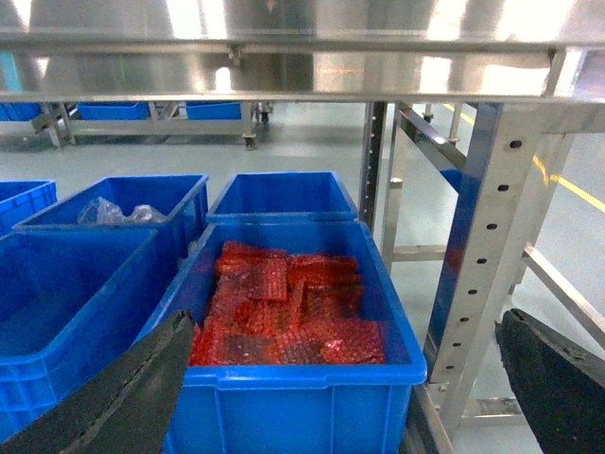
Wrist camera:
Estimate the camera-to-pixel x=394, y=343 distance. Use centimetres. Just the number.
51.1
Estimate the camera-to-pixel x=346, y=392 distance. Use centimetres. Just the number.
42.9
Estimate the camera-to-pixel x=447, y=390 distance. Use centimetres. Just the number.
59.5
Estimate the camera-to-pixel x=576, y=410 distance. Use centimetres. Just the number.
7.5
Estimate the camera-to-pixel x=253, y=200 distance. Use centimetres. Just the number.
129.5
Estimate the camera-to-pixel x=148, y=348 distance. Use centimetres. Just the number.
8.1
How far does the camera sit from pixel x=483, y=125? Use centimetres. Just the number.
41.0
